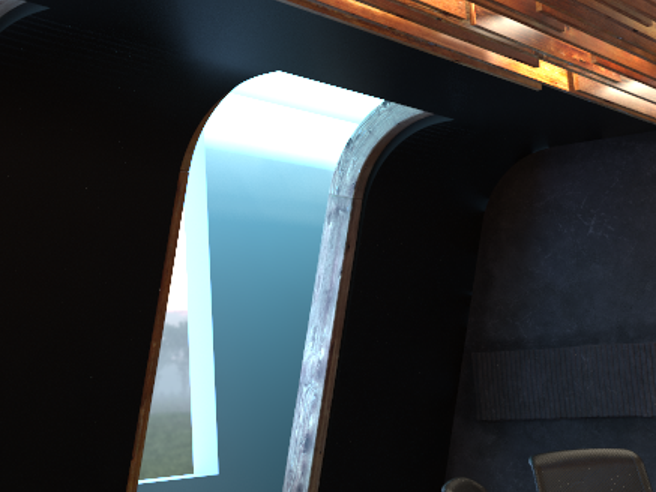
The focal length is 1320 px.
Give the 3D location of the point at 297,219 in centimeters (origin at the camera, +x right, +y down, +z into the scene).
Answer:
(-22, -20, 959)

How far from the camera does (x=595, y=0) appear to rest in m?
5.01

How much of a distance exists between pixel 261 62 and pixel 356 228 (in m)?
2.17

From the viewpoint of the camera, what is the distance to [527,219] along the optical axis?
917 cm

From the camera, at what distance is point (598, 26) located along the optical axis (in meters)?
5.35

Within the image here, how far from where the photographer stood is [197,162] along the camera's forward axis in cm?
878

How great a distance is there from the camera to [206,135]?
8791mm

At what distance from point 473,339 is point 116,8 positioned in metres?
4.90

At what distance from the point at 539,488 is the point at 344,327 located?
2.26 metres

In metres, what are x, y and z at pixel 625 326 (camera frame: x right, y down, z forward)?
(1.88, 0.49, 8.78)

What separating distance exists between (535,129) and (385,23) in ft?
10.9

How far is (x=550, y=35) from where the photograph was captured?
18.0 feet

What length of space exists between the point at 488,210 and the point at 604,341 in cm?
117

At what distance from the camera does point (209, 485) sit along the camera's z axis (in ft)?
27.7

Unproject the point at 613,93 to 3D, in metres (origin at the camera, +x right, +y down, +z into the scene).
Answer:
(1.47, -0.80, 6.93)

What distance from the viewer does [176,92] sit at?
623 centimetres

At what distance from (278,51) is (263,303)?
345cm

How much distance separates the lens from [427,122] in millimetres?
7862
